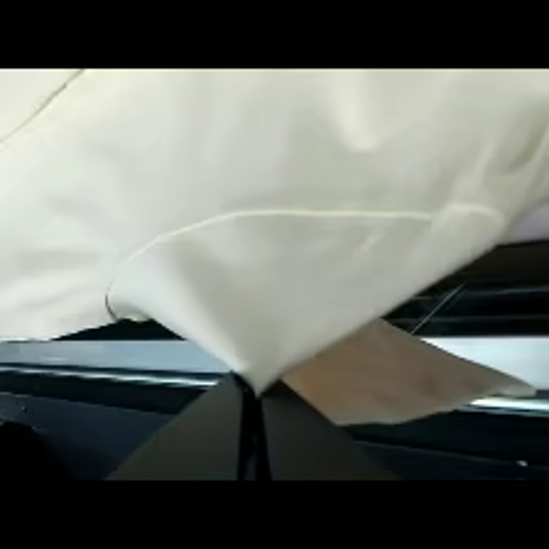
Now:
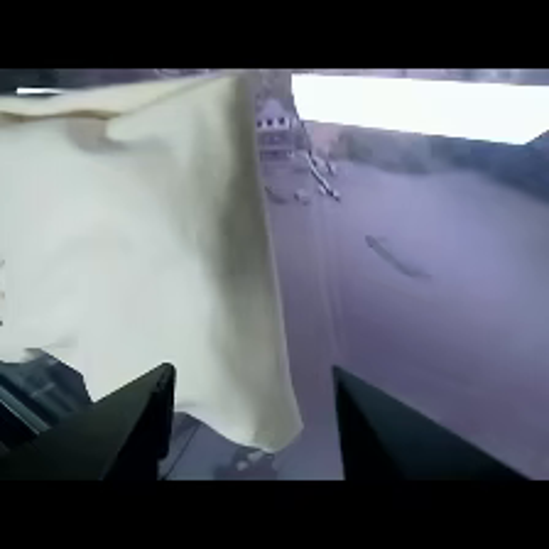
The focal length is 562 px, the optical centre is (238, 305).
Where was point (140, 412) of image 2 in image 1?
on the gripper
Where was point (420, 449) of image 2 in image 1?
on the gripper
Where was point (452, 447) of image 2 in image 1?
on the gripper
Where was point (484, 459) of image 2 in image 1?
on the gripper
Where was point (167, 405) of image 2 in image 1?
on the gripper
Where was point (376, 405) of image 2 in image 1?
on the gripper
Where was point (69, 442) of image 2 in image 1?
on the gripper
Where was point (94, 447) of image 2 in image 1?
on the gripper
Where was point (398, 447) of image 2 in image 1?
on the gripper
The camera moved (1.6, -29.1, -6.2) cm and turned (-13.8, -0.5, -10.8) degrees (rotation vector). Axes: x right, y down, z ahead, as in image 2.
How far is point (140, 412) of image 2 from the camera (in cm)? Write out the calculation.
In image 1: it moves with the camera, so can't triangulate
Depth by eye: about 13.4 cm
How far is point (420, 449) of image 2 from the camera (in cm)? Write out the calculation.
In image 1: it moves with the camera, so can't triangulate
Depth by eye: about 10.1 cm
